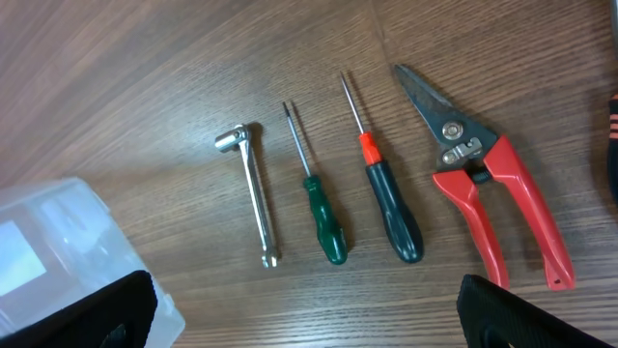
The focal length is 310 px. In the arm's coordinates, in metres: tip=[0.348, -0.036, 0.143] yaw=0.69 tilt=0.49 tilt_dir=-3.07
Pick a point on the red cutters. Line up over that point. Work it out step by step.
Red cutters: pixel (470, 197)
Going straight down, the gripper lands at: (385, 194)
Offset right in the image ≈ 0.054 m
Offset up in the image ≈ 0.004 m
Image right, in the arm's axes = (cos(yaw), sin(yaw)) = (cos(0.69), sin(0.69)) = (0.771, 0.637)
Image up, in the arm's axes = (-sin(yaw), cos(yaw)) = (-0.637, 0.771)
Move = offset right × image right + offset up × image up = 0.054 × (0.771, 0.637) + 0.004 × (-0.637, 0.771) = (0.039, 0.037) m
New position = tip + move = (0.348, -0.036) + (0.039, 0.037) = (0.387, 0.001) m
Distance to move = √(0.039² + 0.037²) = 0.054 m
Lined up already (within 0.02 m)? 0.054 ≥ 0.02, so no
